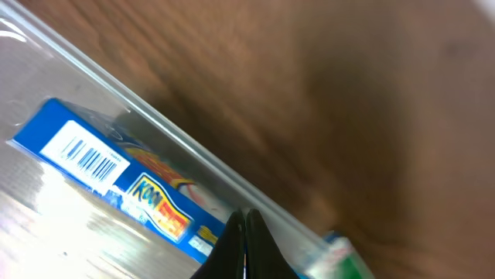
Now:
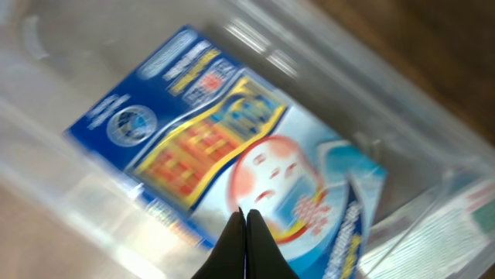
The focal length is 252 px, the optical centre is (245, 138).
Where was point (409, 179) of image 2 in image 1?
[285, 250]
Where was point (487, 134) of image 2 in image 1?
[333, 212]
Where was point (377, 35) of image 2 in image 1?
[257, 139]
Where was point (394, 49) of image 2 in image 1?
[269, 150]
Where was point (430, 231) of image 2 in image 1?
out of view
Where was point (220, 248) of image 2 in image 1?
on the gripper
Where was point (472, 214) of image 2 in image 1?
[326, 277]
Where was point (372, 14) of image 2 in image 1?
[252, 124]
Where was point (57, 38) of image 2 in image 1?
out of view
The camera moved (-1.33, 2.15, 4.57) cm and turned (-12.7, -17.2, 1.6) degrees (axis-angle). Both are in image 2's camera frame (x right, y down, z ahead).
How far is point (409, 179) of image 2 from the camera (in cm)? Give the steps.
Same point in image 1: (285, 250)
Lens distortion: small
Without the rotation = (285, 250) rotated by (12.7, 17.2, -1.6) degrees = (366, 193)
Parallax in x = 366 − 409 = -43 px
Pixels from centre = 366 − 245 = 121 px
Depth = (focal length × move right − pixels from centre × move ahead) / parallax = (252 × (-1.33) − 121 × 4.57) / (-43) = (-335.16 − 552.97) / (-43) = -888.13 / (-43) = 20.7 cm
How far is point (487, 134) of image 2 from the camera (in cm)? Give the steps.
Same point in image 1: (333, 212)
Lens distortion: small
Without the rotation = (333, 212) rotated by (12.7, 17.2, -1.6) degrees = (427, 157)
Parallax in x = 427 − 487 = -60 px
Pixels from centre = 427 − 245 = 182 px
Depth = (focal length × move right − pixels from centre × move ahead) / parallax = (252 × (-1.33) − 182 × 4.57) / (-60) = (-335.16 − 831.74) / (-60) = -1166.9 / (-60) = 19.4 cm
